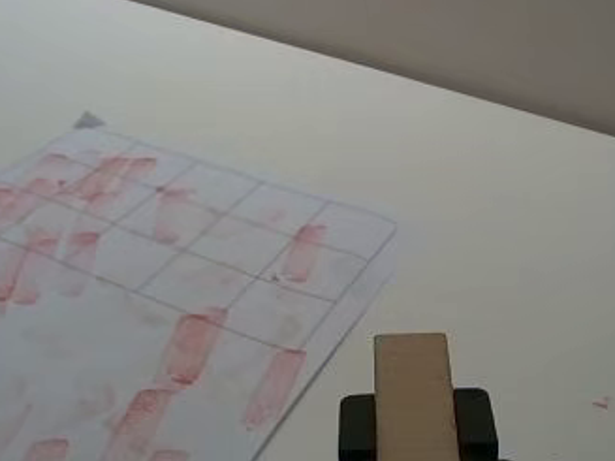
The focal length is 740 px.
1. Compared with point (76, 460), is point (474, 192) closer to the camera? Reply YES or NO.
NO
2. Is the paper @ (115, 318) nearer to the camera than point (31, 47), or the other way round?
paper @ (115, 318)
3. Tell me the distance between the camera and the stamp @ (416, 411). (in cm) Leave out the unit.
16.2
